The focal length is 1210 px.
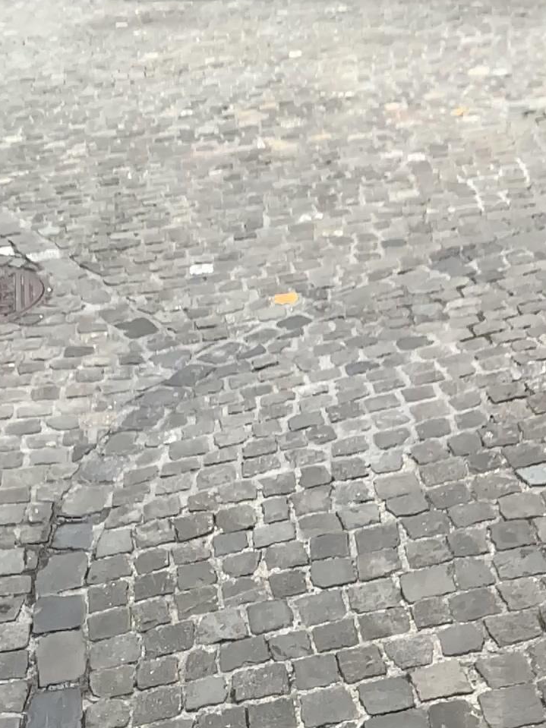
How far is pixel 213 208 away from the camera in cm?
505

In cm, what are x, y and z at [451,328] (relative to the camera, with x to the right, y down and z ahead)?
(53, -10, 359)

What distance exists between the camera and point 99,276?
4446mm

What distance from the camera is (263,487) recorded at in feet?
9.48

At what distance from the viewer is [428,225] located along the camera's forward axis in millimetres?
4589

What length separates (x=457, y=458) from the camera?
112 inches

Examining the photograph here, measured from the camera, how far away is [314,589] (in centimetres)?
248

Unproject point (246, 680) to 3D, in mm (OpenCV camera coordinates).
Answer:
(-50, 601, 2257)

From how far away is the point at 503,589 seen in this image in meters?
2.36

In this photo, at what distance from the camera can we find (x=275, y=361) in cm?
357

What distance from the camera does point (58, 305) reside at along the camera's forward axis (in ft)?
13.9

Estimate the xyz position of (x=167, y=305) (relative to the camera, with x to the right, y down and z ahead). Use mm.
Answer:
(-357, -196, 4128)
